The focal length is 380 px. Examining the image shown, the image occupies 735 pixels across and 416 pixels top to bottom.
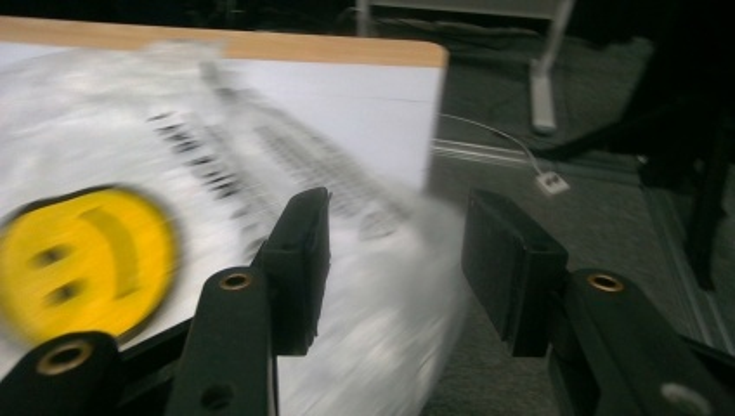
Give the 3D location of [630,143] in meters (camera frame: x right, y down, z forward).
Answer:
(0.812, -0.204, 1.147)

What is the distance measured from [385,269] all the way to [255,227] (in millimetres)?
77

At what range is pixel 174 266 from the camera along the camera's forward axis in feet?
0.652

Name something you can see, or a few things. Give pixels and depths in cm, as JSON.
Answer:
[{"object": "blurred bag", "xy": [130, 174], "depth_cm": 24.4}]

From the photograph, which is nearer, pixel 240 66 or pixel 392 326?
pixel 392 326

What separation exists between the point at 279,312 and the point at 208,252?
5.63 inches

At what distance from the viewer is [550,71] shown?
1542 millimetres

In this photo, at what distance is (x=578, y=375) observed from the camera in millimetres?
69

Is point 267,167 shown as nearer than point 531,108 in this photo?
Yes

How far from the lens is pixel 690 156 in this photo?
3.423 feet

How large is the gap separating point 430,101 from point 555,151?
3.524 ft

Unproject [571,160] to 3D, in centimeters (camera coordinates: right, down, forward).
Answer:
(65.9, -15.7, 120.3)

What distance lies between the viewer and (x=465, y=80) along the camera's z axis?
5.001ft

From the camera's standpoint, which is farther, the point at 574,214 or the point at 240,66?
the point at 574,214

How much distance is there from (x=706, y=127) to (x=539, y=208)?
1.565 feet

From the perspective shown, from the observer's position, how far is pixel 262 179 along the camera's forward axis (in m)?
0.238

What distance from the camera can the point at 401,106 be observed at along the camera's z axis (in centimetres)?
28.7

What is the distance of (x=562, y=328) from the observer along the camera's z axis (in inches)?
2.94
